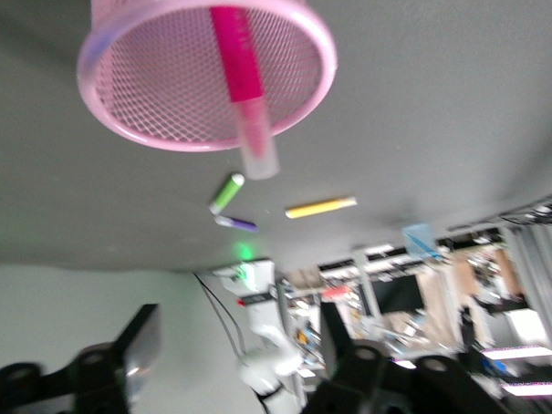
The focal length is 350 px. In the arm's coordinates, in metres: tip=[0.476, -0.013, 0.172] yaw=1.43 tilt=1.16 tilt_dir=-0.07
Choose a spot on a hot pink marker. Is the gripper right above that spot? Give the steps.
Hot pink marker: at (240, 86)
Going straight down, the gripper lands at: (197, 32)
Gap right in the image ~ 0.018 m
Gap up in the image ~ 0.064 m (measured in the arm's xy plane; from this camera angle, the point appears below the landing spot)
Image right, in the arm's axes = (cos(yaw), sin(yaw)) = (cos(1.43), sin(1.43)) = (0.140, 0.990)
Image up, in the arm's axes = (-sin(yaw), cos(yaw)) = (-0.990, 0.140)
Move = gap right * image right + gap up * image up = 0.018 * (0.140, 0.990) + 0.064 * (-0.990, 0.140) = (-0.061, 0.027) m
Goal = tip + move = (0.476, -0.013) + (-0.061, 0.027) = (0.415, 0.014) m
Length of the move = sqrt((-0.061)**2 + 0.027**2) = 0.067 m
Lined up (within 0.02 m)? 0.067 >= 0.02, so no
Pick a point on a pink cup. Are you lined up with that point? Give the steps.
Pink cup: at (151, 86)
Going straight down, the gripper lands at: (197, 32)
Gap right in the image ~ -0.020 m
Gap up in the image ~ 0.046 m (measured in the arm's xy plane; from this camera angle, the point appears below the landing spot)
Image right, in the arm's axes = (cos(yaw), sin(yaw)) = (cos(1.43), sin(1.43)) = (0.140, 0.990)
Image up, in the arm's axes = (-sin(yaw), cos(yaw)) = (-0.990, 0.140)
Move = gap right * image right + gap up * image up = -0.020 * (0.140, 0.990) + 0.046 * (-0.990, 0.140) = (-0.048, -0.013) m
Goal = tip + move = (0.476, -0.013) + (-0.048, -0.013) = (0.428, -0.026) m
Length of the move = sqrt((-0.048)**2 + (-0.013)**2) = 0.050 m
Lined up (within 0.02 m)? 0.050 >= 0.02, so no
